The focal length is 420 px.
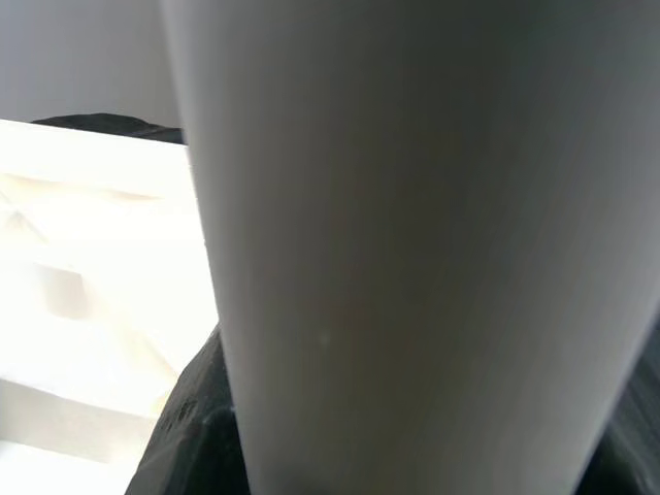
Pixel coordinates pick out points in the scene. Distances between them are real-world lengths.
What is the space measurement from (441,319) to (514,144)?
0.022 metres

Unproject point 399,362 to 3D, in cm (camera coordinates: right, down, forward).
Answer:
(0.9, 1.6, 5.5)

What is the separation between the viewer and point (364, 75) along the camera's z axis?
1.70 inches

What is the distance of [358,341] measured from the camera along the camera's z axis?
0.178 feet

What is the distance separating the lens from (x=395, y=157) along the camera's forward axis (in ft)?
0.148

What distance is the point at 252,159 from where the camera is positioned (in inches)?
2.13

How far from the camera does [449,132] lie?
0.043 meters

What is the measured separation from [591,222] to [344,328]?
0.033m

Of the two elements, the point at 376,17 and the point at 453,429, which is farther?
the point at 453,429

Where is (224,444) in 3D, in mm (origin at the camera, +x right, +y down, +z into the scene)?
(-16, 30, 62)

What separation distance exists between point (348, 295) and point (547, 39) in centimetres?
3.5

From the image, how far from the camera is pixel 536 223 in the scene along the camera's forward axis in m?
0.048

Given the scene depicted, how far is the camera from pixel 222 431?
0.062 meters

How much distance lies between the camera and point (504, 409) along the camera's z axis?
0.197 ft

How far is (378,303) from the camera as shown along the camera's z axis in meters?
0.051

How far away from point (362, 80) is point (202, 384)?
0.166 feet

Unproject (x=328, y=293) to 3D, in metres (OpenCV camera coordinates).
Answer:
(0.000, 0.006, 0.052)

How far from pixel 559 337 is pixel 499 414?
0.014 m
